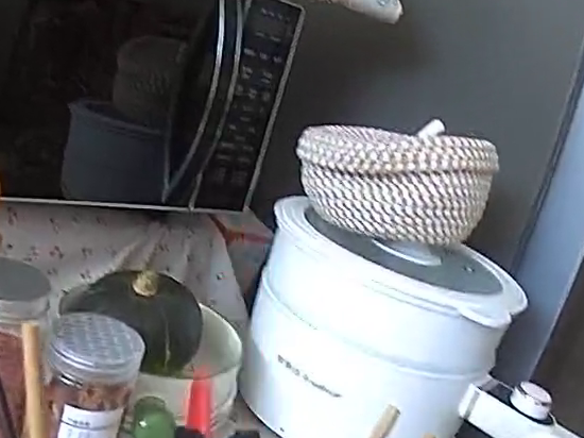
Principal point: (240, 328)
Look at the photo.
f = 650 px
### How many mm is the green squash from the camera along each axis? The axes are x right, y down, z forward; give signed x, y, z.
(-51, 11, 486)

